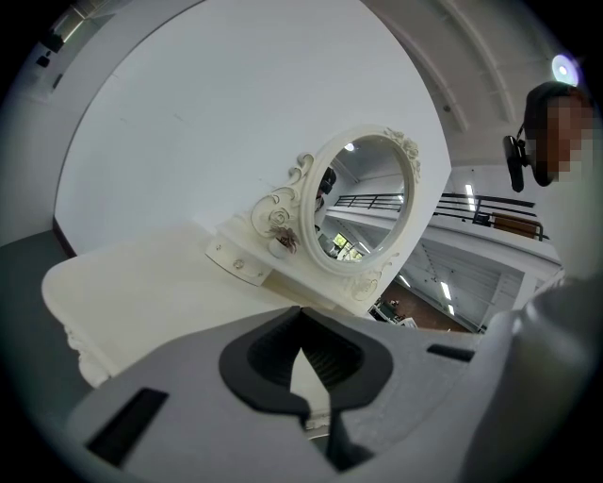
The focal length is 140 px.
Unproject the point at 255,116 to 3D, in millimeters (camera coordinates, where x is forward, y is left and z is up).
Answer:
(381, 159, 416)

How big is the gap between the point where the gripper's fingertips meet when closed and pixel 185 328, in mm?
187

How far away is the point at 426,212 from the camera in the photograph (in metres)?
0.679

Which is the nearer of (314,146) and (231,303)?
(231,303)

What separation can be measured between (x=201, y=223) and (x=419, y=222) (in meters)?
1.043

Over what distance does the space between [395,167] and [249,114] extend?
0.697 metres

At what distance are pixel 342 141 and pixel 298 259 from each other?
1.518ft

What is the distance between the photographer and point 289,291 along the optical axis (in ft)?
1.643

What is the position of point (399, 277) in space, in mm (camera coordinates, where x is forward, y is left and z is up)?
(5613, -4433, -1778)

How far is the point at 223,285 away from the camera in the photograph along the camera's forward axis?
0.289m

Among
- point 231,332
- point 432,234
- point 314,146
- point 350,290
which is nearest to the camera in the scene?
point 231,332

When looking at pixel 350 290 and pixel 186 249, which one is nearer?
pixel 186 249

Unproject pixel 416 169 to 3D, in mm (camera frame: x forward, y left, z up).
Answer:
(536, -553, 336)

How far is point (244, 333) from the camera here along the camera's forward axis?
0.065 meters

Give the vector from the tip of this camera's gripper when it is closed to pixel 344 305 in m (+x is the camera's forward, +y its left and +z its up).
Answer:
(0.367, -0.144, -0.188)

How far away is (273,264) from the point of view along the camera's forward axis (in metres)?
0.358

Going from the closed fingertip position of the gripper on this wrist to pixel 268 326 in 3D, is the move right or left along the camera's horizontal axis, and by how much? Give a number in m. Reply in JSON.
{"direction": "left", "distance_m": 0.028}

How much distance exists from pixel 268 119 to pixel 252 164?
170mm

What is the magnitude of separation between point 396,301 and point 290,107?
24.902 feet

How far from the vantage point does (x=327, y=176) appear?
482mm

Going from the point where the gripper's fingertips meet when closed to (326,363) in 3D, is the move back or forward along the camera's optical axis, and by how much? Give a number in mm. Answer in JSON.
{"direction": "back", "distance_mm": 36}

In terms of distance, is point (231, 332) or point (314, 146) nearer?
point (231, 332)

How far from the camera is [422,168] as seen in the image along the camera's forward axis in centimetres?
55.6

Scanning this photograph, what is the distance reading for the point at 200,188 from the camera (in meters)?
0.403

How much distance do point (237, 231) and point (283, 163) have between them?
275 mm

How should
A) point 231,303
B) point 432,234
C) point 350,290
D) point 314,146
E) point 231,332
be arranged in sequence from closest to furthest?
point 231,332 → point 231,303 → point 314,146 → point 350,290 → point 432,234

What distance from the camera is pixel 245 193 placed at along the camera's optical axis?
0.453m
